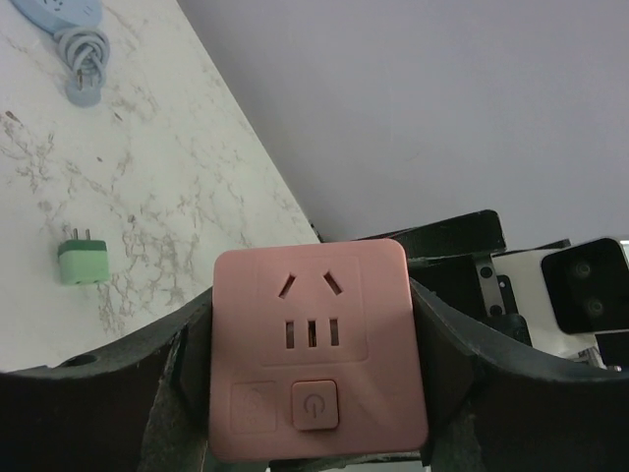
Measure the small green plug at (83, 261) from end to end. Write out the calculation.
Physical size ≈ 4.7 cm
Endpoints: (81, 239), (85, 284)
Apparent size = √((85 - 81)² + (284 - 239)²) = 45 px
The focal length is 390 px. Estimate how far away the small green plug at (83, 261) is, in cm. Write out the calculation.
Distance from the camera = focal length × physical size / apparent size = 390 × 4.7 / 45 = 40.7 cm
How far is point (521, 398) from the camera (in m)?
0.06
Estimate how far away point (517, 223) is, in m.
0.74
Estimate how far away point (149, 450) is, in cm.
7.3
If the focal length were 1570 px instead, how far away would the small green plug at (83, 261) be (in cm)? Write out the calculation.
Distance from the camera = focal length × physical size / apparent size = 1570 × 4.7 / 45 = 164.0 cm
